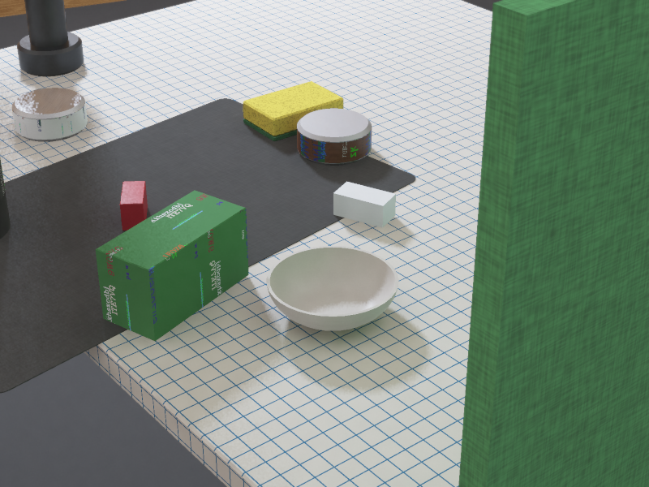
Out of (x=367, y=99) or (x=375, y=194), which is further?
(x=367, y=99)

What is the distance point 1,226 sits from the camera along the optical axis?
1201 millimetres

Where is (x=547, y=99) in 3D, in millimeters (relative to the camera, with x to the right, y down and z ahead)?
(100, -65, 540)

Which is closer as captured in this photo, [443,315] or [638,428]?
[638,428]

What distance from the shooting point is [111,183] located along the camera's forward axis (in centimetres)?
130.8

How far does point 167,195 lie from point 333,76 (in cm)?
37.3

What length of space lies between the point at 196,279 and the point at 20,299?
0.561 ft

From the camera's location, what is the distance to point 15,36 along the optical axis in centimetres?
388.0

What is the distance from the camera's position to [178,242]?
3.451 ft

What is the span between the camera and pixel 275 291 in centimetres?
108.2

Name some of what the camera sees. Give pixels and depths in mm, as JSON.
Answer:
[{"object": "box", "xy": [173, 264], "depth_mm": 1038}]

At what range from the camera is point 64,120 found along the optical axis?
1390 millimetres

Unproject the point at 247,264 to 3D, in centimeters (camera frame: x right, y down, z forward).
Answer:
(-7.2, 2.0, 113.6)

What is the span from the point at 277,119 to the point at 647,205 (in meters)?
0.795

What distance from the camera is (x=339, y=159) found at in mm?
1335

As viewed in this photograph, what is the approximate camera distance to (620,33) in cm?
55.4

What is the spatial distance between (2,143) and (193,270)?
1.450 ft

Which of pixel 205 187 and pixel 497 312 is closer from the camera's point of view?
pixel 497 312
